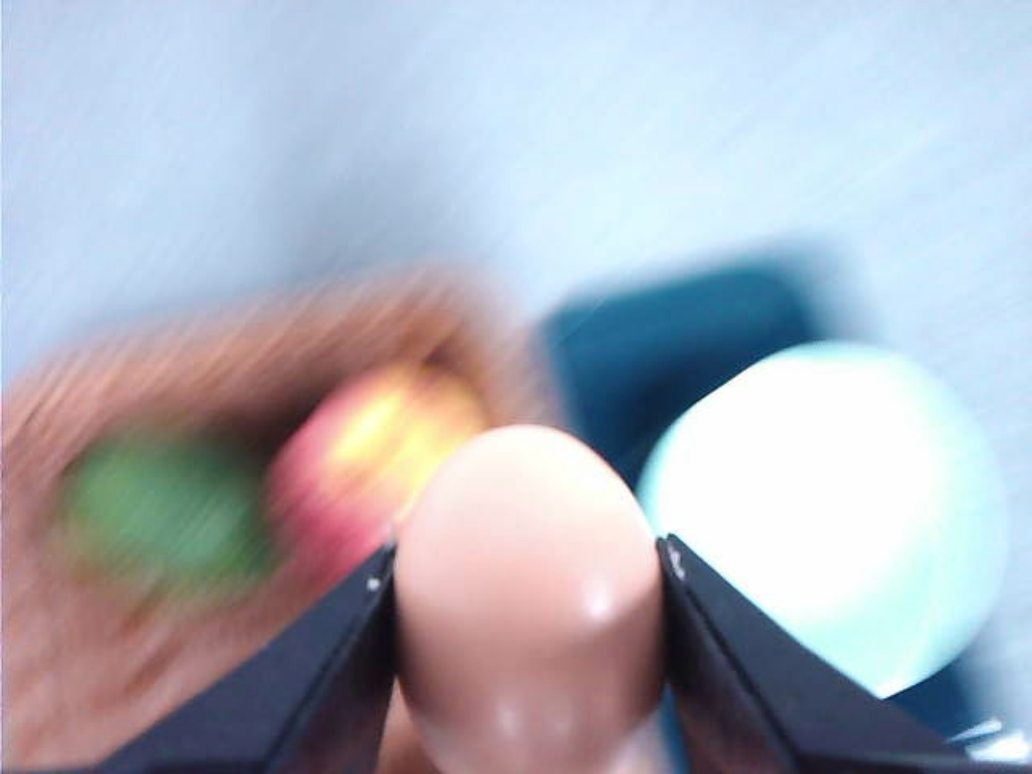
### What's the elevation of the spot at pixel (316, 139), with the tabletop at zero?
approximately 0 inches

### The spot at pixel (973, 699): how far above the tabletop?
approximately 0 inches

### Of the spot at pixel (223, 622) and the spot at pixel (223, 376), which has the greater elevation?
the spot at pixel (223, 376)

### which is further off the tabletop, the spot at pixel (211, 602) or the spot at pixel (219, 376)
the spot at pixel (219, 376)

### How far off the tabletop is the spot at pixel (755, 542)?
approximately 1 inch

